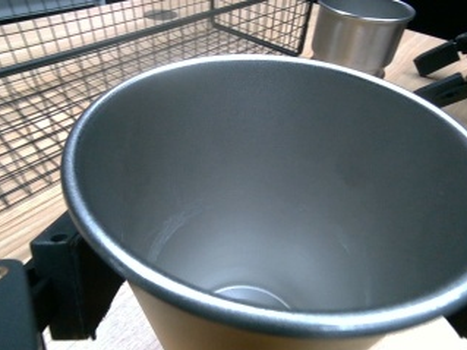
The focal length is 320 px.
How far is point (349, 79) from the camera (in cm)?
8.2
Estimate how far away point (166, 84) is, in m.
0.079
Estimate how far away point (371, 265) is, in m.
0.088
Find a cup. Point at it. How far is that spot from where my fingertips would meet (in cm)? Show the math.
Where the fingertips would meet: at (258, 197), depth ≈ 11.4 cm
Cup: at (362, 25), depth ≈ 23.7 cm
Forward = object depth - fingertip depth = 23.7 - 11.4 = 12.3 cm
Right of the fingertips ≈ 8.9 cm
Down from the fingertips ≈ -12.0 cm
Total distance = √(forward² + right² + down²) = √(12.3² + 8.9² + (-12.0)²) = 19.4 cm
